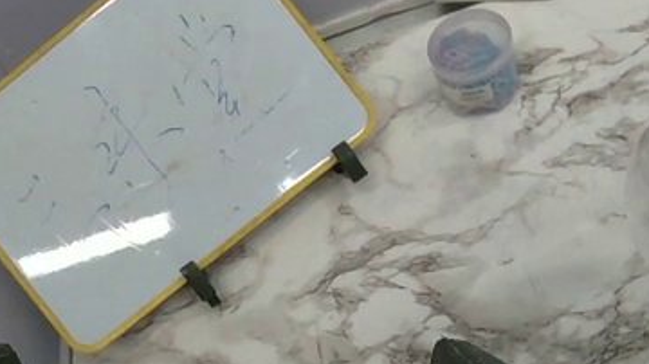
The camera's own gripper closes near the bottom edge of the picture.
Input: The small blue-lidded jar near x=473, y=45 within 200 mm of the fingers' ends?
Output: No.
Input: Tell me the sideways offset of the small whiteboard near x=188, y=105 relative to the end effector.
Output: 45 mm left.
